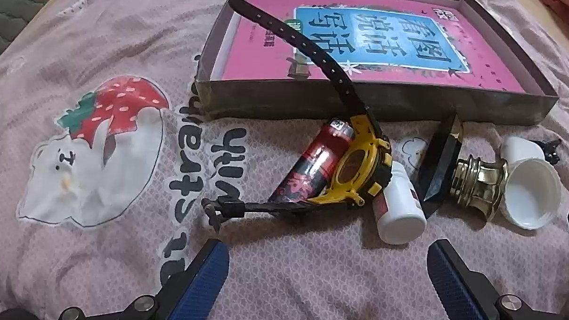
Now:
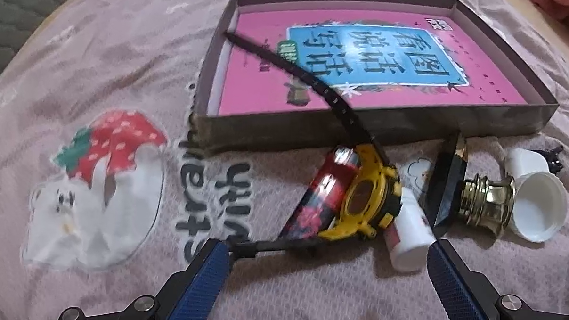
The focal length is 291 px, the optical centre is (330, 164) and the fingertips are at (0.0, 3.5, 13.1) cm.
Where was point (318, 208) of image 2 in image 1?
[310, 176]
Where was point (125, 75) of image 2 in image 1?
[134, 45]
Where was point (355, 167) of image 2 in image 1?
[349, 140]
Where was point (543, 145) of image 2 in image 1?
[541, 137]
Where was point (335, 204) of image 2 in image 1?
[326, 173]
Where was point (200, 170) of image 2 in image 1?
[197, 133]
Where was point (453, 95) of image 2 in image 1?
[453, 80]
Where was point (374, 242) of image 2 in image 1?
[363, 212]
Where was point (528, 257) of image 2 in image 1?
[519, 244]
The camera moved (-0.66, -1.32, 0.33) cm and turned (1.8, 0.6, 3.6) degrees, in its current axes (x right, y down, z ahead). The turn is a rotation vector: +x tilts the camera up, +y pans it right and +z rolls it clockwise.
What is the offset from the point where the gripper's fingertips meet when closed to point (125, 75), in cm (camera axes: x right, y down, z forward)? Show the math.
Match in image 1: (134, 45)
Lens distortion: too large to triangulate
Depth by eye ≈ 23.1 cm
Right of the camera ≈ -20.7 cm
Down from the camera ≈ -9.0 cm
Offset = (right, down, depth) − fingertips = (-20.7, -9.0, 23.1) − (0.0, 3.5, 13.1) = (-20.7, -12.5, 10.0) cm
Is that point where the fingertips would close? no
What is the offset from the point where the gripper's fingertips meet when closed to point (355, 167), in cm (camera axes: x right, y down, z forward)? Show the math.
Match in image 1: (349, 140)
Lens distortion: small
With the camera's turn undone = (349, 140) rotated by (-1.8, -0.6, -3.6) degrees = (345, 148)
Parallax in y = 148 − 167 = -19 px
Pixels from centre = 148 − 164 = -16 px
Depth = (focal length × move down − pixels from centre × move ahead) ÷ parallax = (291 × (-1.32) − (-16) × 0.33) ÷ (-19) = (-384.12 − (-5.28)) ÷ (-19) = -378.84 ÷ (-19) = 19.9 cm
Right of the camera = (x − centre x) × depth ÷ focal length = (355 − 330) × 19.9 ÷ 291 = 1.7 cm
Down from the camera = (y − centre y) × depth ÷ focal length = (167 − 164) × 19.9 ÷ 291 = 0.2 cm
Offset = (right, down, depth) − fingertips = (1.7, 0.2, 19.9) − (0.0, 3.5, 13.1) = (1.7, -3.3, 6.8) cm
Is that point where the fingertips would close? no
